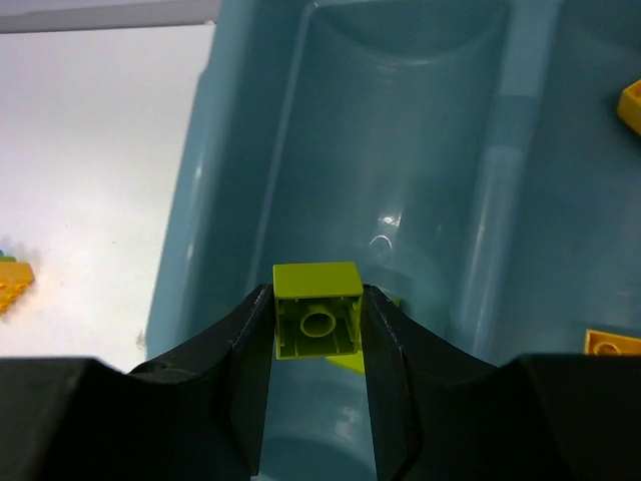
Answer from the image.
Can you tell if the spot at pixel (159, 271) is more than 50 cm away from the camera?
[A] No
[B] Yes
[A] No
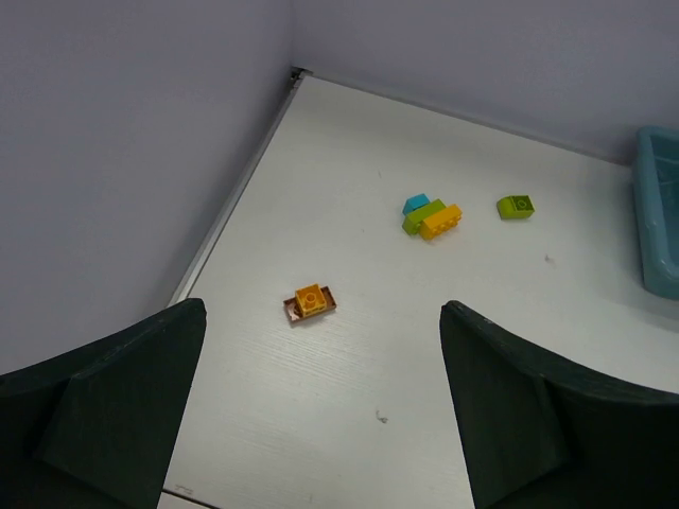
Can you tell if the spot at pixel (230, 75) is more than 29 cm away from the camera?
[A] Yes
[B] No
[A] Yes
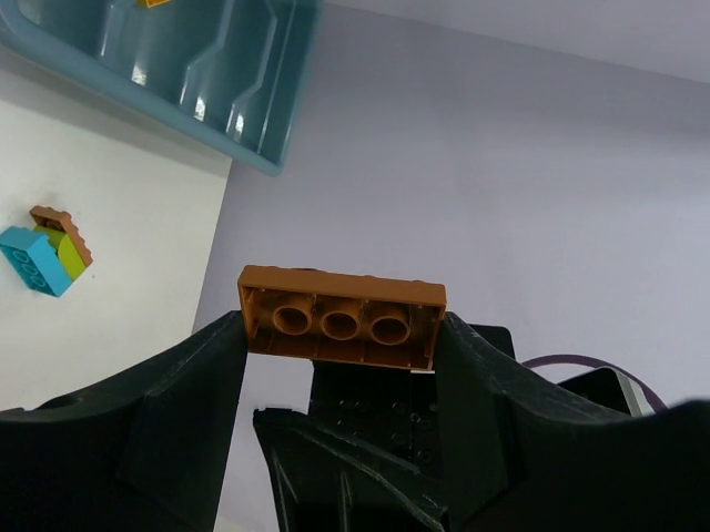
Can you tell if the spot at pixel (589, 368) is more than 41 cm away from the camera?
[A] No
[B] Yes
[B] Yes
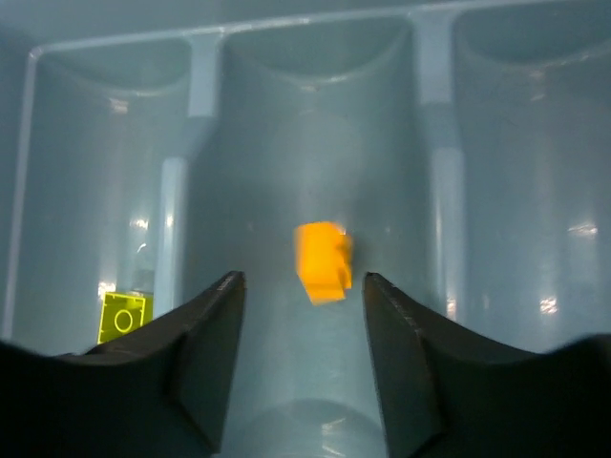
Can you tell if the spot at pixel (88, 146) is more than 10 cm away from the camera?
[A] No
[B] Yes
[B] Yes
